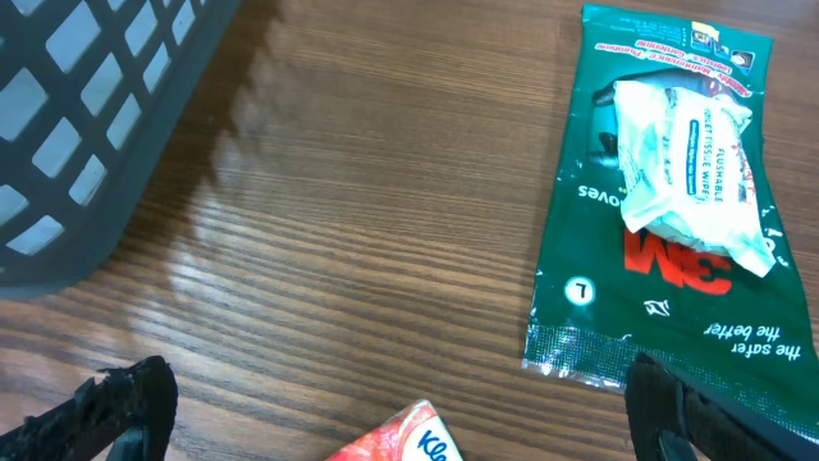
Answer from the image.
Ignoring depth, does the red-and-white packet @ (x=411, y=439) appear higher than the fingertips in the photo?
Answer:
no
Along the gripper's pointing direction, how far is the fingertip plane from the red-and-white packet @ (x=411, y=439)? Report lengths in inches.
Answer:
roughly 1.6 inches
